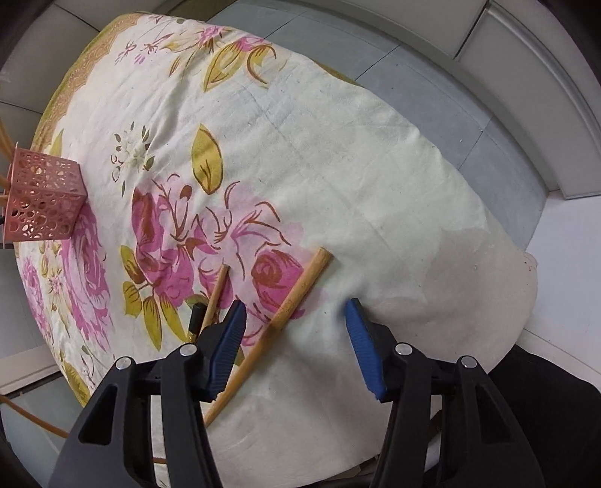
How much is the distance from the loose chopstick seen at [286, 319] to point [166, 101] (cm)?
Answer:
18.9 cm
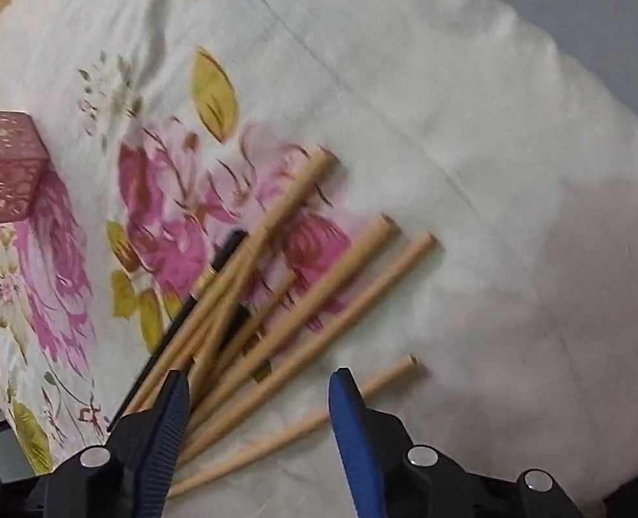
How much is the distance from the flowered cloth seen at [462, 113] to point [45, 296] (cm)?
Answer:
31.1 cm
